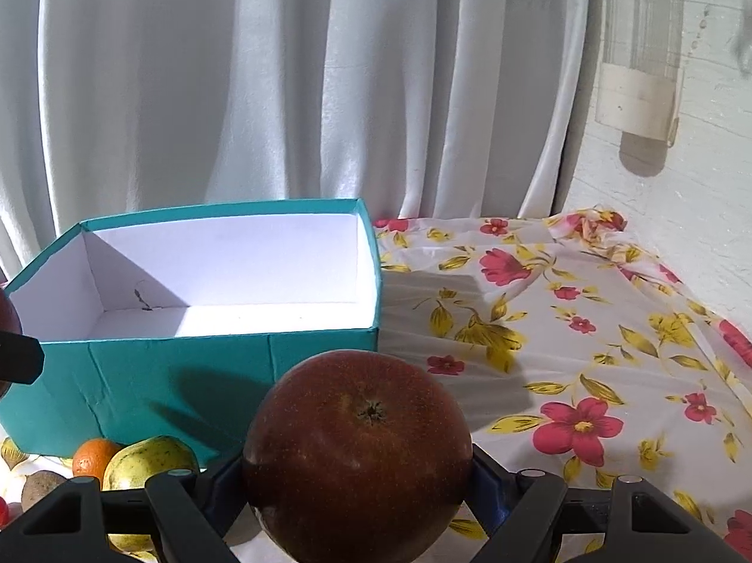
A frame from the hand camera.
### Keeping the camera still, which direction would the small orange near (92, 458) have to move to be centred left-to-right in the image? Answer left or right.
right

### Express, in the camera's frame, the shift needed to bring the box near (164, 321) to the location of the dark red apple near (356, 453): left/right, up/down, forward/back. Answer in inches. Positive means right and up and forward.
(+7.5, -1.9, -12.6)

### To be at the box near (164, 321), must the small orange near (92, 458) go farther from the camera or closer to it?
farther

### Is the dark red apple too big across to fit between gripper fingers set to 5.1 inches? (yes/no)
no

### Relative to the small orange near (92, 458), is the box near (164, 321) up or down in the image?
up

